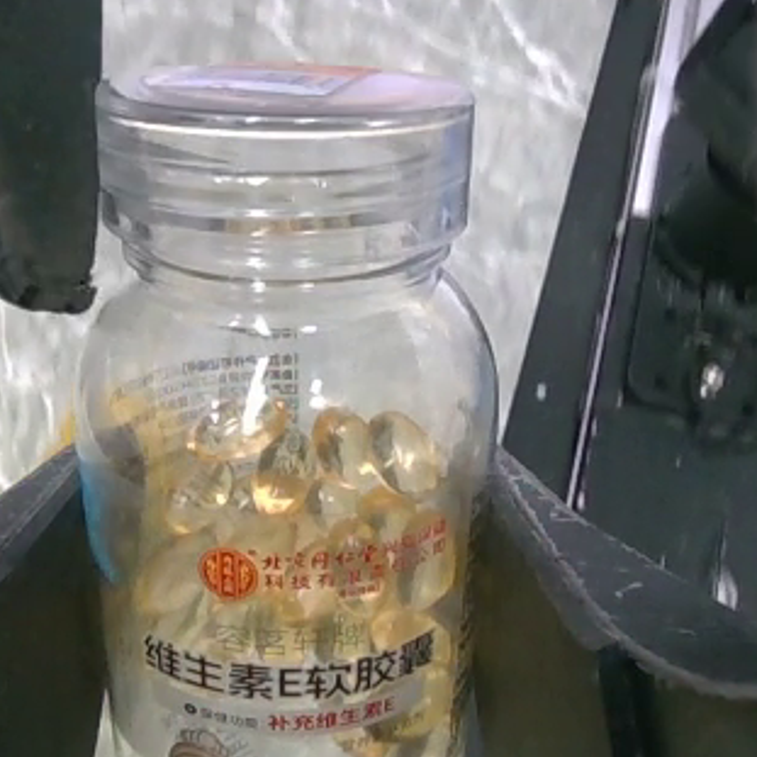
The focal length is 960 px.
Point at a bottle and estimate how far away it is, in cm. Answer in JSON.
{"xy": [286, 400], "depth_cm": 9.3}
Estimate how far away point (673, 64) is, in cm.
56.7
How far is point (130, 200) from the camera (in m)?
0.09
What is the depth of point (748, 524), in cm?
39.9
